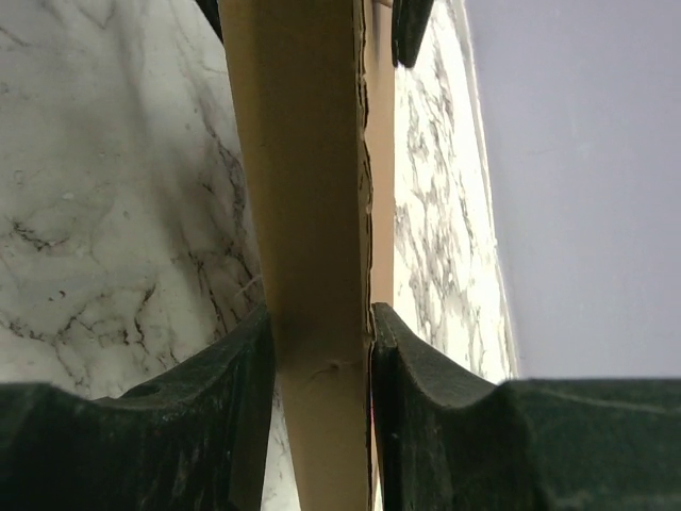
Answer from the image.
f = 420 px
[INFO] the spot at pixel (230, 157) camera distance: 23.3 cm
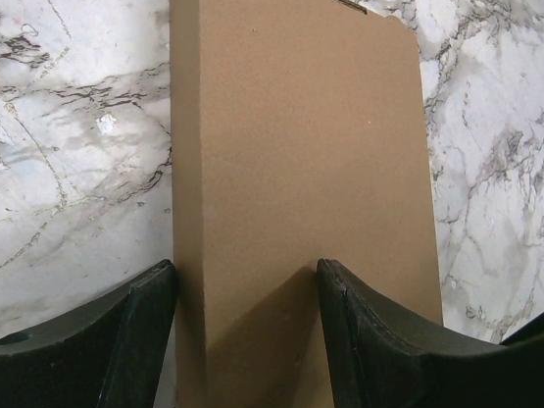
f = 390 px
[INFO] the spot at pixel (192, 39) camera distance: 14.2 cm
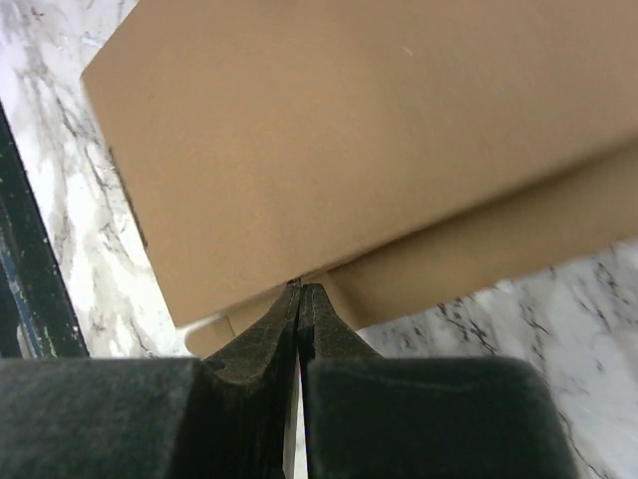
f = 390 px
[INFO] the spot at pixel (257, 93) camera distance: 13.5 cm
